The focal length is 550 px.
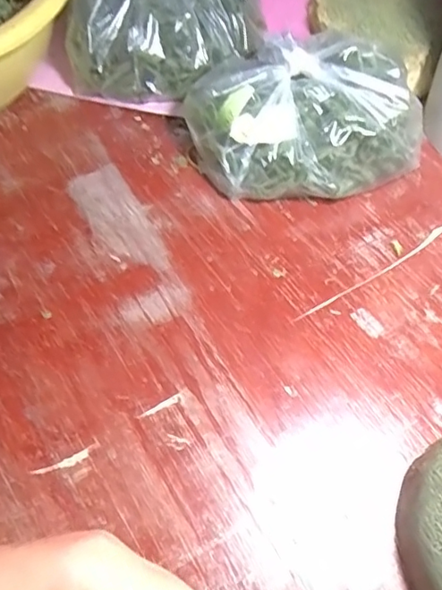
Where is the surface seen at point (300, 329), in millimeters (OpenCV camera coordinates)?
(44, 19, 306)

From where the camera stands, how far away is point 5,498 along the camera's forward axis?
0.833 ft

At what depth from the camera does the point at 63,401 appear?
0.28 meters

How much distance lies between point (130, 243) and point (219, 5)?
176mm

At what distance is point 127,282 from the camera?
0.32 metres

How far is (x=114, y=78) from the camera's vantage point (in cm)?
37.5

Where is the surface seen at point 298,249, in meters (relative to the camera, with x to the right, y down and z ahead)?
(0.048, -0.028, 0.336)

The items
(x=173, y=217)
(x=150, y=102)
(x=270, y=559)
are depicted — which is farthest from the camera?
(x=150, y=102)

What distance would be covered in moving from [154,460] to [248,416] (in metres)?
0.05

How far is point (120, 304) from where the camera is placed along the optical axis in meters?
0.31

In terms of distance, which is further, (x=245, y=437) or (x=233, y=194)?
(x=233, y=194)

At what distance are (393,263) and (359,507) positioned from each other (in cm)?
14.6

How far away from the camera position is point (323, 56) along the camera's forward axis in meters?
0.34

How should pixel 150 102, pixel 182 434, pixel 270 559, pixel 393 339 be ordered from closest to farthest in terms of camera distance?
pixel 270 559
pixel 182 434
pixel 393 339
pixel 150 102

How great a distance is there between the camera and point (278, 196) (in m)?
0.34

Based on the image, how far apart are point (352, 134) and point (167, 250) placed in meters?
0.13

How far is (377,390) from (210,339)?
93 mm

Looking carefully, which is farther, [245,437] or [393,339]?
[393,339]

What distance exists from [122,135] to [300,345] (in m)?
0.19

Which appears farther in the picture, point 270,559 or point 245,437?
point 245,437

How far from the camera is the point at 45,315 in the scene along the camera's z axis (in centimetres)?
30.1

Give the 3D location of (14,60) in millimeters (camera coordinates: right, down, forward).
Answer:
(-125, -142, 330)

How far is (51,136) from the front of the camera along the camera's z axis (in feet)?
1.23
